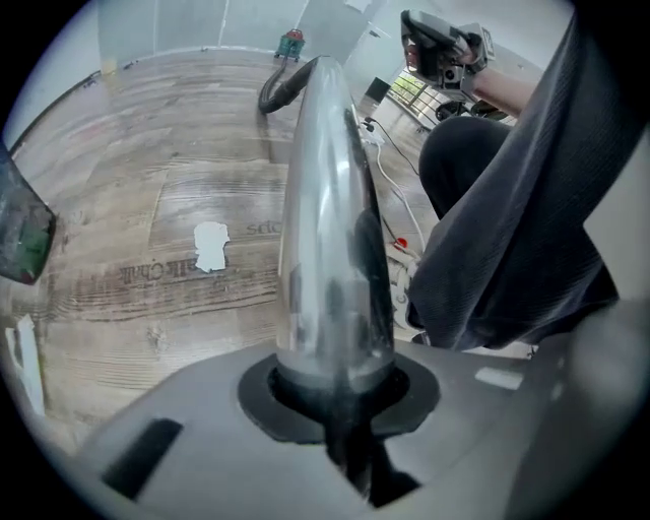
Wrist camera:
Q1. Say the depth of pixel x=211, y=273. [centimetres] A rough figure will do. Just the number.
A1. 20

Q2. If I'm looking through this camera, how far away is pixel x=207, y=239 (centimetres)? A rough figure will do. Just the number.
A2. 21

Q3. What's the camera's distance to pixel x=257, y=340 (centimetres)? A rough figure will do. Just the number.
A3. 19

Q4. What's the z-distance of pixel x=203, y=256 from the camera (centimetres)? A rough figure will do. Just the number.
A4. 20

